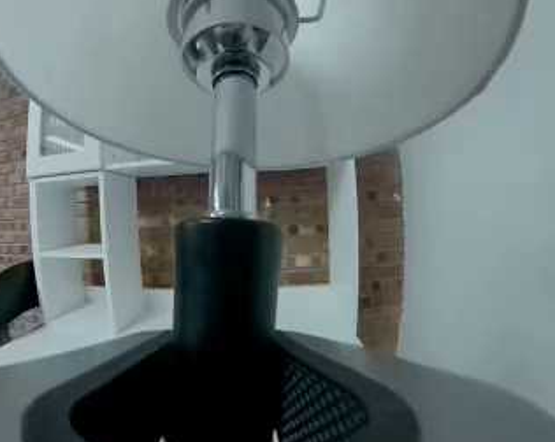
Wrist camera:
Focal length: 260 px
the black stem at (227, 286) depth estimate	8.3 centimetres
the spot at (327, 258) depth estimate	99.4 centimetres
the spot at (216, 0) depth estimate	9.5 centimetres
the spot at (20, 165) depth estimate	86.9 centimetres
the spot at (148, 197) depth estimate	93.4 centimetres
